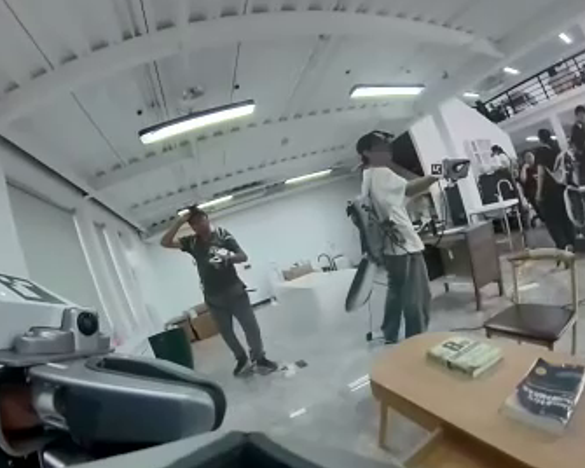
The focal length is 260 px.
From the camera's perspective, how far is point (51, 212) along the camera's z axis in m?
2.310

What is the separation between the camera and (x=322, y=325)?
321.4 centimetres

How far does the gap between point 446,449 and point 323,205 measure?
17.884 feet

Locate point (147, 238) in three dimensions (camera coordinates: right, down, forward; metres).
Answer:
(-3.088, -0.016, 5.204)

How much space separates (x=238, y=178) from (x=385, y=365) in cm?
493.6

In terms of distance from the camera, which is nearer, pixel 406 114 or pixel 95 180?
pixel 95 180

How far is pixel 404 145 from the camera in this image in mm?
6047

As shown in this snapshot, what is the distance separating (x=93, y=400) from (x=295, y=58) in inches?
128.22

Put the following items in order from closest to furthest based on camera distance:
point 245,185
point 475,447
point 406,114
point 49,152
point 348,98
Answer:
1. point 475,447
2. point 49,152
3. point 348,98
4. point 406,114
5. point 245,185

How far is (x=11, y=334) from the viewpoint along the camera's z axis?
3.72 inches

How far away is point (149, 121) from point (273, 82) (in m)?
1.436

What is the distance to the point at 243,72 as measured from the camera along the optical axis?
2.623 meters

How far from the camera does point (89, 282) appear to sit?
8.691ft

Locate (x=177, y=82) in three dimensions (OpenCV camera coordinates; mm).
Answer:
(-1029, -1499, 2330)

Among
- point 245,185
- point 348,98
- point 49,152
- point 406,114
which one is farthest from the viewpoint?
point 245,185

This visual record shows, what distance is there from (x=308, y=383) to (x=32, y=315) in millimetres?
2173

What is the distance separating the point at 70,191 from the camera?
2649mm

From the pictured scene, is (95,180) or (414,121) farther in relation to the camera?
(414,121)

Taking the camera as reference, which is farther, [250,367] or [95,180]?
[95,180]

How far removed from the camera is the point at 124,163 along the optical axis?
318.8 cm

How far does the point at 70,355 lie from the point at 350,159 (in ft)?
21.103

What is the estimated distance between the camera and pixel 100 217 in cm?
353.9

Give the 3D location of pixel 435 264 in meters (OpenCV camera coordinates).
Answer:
(1.678, 0.294, 2.979)
